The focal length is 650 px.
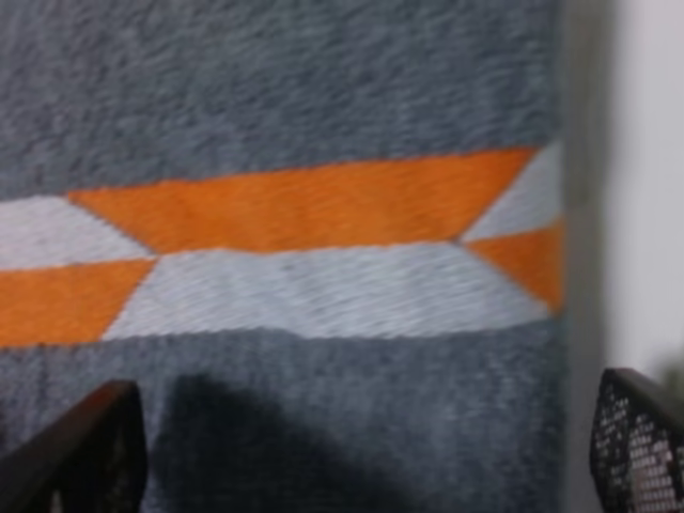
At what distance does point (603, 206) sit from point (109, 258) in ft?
0.343

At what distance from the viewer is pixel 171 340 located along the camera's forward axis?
13.3 cm

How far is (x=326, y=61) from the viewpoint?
0.130 meters

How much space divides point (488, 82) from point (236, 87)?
5.0cm

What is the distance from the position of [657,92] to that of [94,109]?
116 mm

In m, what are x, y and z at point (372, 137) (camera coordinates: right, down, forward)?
(0.006, -0.024, 0.129)

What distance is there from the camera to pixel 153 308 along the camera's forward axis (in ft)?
0.439

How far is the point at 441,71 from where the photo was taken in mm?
127

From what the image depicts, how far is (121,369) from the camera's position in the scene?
0.134 meters

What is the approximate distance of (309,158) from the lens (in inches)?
5.14

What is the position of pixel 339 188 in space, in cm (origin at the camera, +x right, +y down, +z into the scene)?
(-0.1, -1.4, 13.0)

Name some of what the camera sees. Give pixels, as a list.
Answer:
- orange band [310, 202]

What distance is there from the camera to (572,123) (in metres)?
0.136

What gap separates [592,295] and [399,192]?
4.9 cm

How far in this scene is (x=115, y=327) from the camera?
13.5cm
